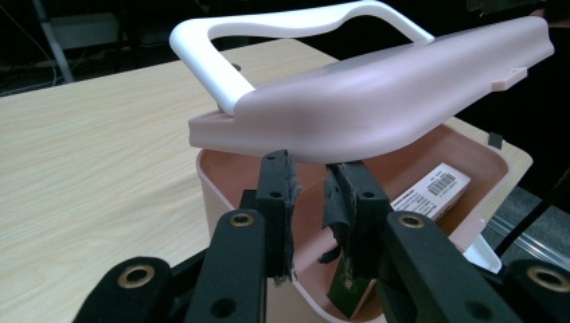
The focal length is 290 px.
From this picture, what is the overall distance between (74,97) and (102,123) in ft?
0.326

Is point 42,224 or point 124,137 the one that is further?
point 124,137

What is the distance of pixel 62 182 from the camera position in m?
0.337

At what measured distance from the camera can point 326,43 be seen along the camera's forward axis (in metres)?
1.413

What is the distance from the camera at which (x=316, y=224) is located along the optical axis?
1.071 feet

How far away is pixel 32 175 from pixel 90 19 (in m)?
1.473

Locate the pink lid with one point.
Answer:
(377, 101)

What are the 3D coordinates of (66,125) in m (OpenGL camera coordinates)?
(-0.313, 0.051, -0.415)

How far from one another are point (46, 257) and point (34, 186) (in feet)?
0.348

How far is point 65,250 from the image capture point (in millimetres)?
275

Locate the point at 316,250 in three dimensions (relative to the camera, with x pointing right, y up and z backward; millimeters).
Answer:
(33, -93, -303)

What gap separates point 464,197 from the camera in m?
0.269

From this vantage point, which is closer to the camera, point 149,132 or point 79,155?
point 79,155

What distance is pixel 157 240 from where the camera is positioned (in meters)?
0.293

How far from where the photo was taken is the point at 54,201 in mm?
316

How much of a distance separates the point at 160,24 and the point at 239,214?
147.9cm

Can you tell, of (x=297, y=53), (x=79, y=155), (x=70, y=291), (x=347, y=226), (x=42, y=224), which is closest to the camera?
(x=347, y=226)

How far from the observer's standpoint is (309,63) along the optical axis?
664 mm
